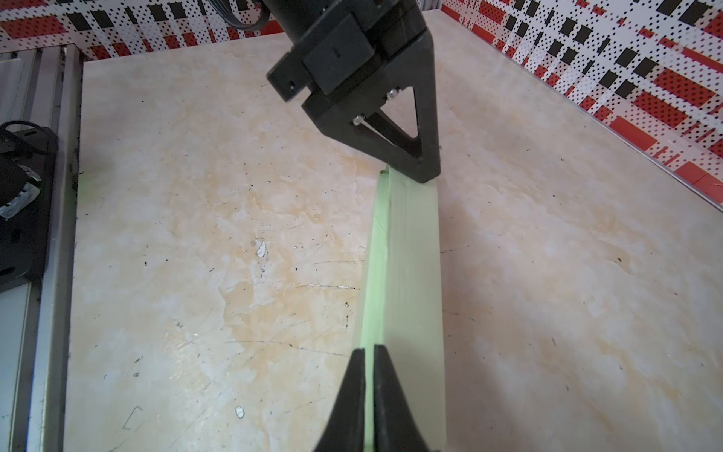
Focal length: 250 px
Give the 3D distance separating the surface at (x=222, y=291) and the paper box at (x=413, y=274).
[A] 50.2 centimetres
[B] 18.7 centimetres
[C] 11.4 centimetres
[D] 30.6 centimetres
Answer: B
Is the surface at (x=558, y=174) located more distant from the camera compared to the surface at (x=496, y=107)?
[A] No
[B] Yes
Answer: A
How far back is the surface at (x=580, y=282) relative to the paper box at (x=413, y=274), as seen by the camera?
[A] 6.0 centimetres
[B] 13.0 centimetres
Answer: B
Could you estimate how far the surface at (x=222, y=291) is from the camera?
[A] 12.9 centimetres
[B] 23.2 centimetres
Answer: B
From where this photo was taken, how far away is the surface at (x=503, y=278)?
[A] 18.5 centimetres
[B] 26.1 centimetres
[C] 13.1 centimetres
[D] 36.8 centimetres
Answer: B
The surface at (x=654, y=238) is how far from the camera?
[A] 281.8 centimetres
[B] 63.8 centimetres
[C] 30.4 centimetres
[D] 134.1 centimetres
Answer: C
